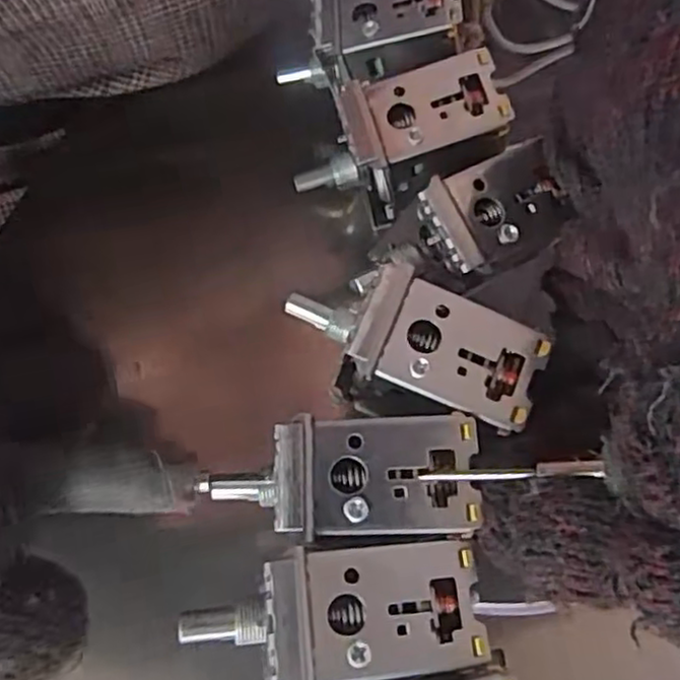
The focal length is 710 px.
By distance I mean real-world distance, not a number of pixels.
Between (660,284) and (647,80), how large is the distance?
37 mm

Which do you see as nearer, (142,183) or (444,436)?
(444,436)

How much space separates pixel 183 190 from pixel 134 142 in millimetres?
24

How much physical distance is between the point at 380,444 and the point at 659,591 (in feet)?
0.18

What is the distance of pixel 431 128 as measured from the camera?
167mm

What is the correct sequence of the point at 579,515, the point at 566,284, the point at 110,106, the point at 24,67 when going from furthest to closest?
the point at 110,106 > the point at 24,67 > the point at 566,284 > the point at 579,515

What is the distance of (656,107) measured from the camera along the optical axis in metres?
0.12

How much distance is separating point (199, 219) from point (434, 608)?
187 millimetres

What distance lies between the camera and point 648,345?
11.2cm

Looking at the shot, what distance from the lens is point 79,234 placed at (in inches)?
10.18

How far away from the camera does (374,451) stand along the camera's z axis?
13.4 centimetres

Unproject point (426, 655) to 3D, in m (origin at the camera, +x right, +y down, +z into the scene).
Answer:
(0.015, 0.054, 0.122)

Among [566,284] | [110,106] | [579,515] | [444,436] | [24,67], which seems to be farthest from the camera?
[110,106]

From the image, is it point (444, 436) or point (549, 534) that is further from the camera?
point (444, 436)

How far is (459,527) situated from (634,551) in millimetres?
35

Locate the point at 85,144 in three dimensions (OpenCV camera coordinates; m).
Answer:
(-0.092, -0.071, 0.255)

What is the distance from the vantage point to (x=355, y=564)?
12.6 cm

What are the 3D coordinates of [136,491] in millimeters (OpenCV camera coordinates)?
(-38, 28, 132)

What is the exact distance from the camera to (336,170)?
0.594ft

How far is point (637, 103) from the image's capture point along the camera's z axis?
0.12 metres

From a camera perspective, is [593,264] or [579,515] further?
[593,264]

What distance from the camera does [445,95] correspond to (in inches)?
6.64
